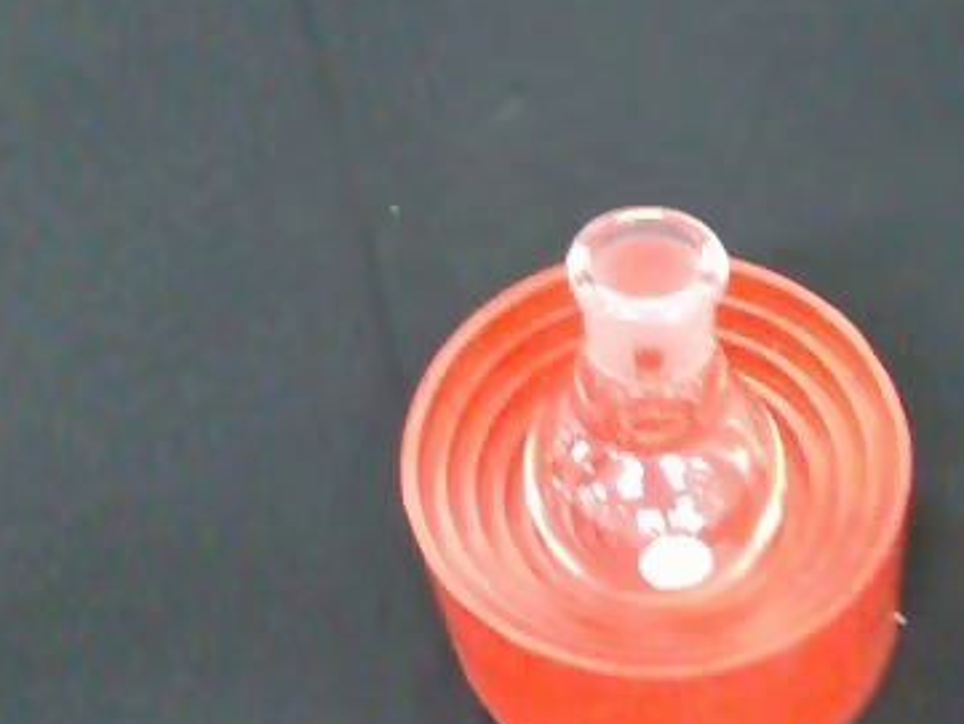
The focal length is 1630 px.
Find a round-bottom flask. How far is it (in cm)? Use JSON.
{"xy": [655, 455], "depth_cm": 29.0}
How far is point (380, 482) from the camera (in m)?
0.367
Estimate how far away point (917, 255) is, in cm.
38.5
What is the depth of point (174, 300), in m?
0.407
